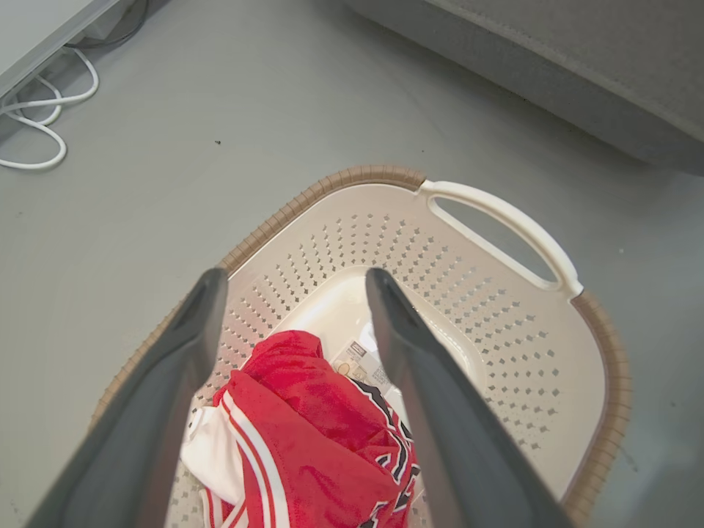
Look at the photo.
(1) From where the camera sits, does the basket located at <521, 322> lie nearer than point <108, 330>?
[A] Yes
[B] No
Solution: A
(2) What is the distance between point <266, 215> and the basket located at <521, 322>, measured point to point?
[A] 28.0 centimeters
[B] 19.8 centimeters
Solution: A
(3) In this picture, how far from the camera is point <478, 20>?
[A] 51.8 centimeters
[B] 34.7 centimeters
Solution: B
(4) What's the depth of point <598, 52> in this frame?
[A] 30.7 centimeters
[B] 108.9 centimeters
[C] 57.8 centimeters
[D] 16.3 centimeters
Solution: A
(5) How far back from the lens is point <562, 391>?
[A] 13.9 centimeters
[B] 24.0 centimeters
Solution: B
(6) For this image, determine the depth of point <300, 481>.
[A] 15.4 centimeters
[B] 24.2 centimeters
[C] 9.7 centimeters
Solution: B
